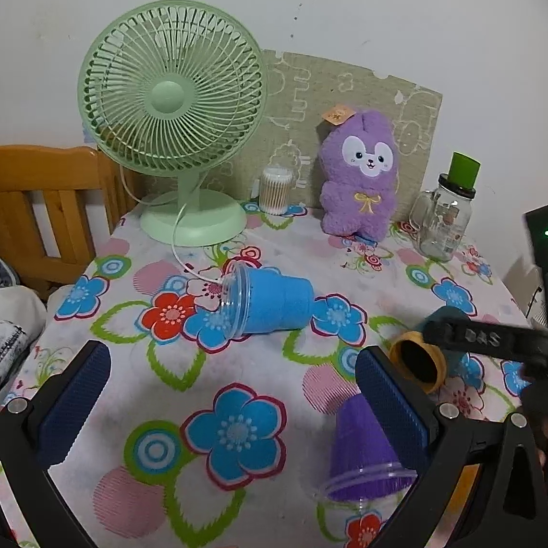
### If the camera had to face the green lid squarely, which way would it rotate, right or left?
right

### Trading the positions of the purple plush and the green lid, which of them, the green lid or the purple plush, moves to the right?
the purple plush

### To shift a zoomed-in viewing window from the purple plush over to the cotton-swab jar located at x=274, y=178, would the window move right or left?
left

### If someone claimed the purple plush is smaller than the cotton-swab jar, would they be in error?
yes

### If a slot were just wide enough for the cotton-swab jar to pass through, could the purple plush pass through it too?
no

